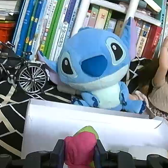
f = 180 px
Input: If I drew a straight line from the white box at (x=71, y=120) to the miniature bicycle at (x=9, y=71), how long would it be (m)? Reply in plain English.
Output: My estimate is 0.180 m.
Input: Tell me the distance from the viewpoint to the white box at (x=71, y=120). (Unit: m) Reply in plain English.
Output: Approximately 0.320 m.
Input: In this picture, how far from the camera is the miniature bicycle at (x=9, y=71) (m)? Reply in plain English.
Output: The camera is 0.376 m from the miniature bicycle at (x=9, y=71).
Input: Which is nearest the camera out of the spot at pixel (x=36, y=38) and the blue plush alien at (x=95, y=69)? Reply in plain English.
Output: The blue plush alien at (x=95, y=69) is nearer.
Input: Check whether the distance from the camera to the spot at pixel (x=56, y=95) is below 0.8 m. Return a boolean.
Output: true
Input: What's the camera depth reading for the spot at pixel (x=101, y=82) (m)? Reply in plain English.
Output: Estimated at 0.345 m.
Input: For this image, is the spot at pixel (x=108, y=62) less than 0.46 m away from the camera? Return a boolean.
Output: true
